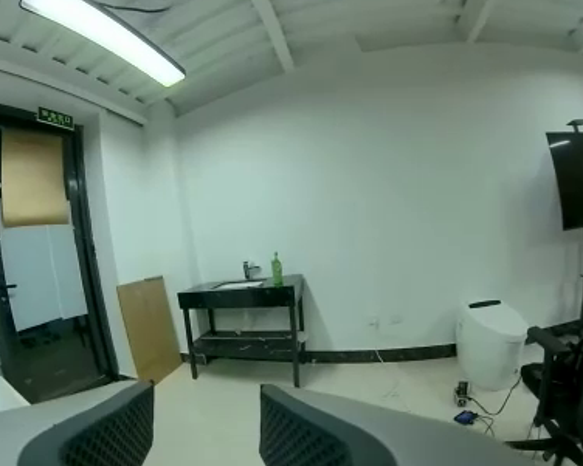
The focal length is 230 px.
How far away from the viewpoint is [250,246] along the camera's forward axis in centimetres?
214.0

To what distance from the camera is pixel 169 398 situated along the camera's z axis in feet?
4.57

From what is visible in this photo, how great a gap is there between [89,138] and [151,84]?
0.80 metres

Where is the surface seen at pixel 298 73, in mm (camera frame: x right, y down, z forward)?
(142, -1463, 2071)

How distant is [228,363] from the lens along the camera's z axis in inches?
79.62

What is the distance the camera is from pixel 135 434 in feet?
0.17

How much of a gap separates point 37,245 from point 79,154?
3.156ft

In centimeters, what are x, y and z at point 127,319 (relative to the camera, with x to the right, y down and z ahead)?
(-127.3, 68.3, 146.3)

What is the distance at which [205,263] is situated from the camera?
2.21 m

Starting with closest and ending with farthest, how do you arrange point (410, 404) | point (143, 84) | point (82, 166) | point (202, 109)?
point (410, 404) < point (82, 166) < point (143, 84) < point (202, 109)

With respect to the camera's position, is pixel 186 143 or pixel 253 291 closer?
pixel 253 291

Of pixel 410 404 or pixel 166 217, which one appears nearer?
pixel 410 404

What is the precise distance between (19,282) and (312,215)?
7.735ft

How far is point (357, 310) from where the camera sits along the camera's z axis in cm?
198.5

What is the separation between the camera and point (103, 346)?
1453mm

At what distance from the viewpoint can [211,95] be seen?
7.237 feet

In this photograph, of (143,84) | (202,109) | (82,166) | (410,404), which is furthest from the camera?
(202,109)

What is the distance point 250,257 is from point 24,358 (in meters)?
2.06

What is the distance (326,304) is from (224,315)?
96.8cm

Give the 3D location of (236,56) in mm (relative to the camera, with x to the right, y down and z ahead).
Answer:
(-383, -1630, 1914)

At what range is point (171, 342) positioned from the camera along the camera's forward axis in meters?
1.91

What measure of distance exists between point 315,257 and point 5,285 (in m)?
2.42

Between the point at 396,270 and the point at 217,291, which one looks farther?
the point at 396,270
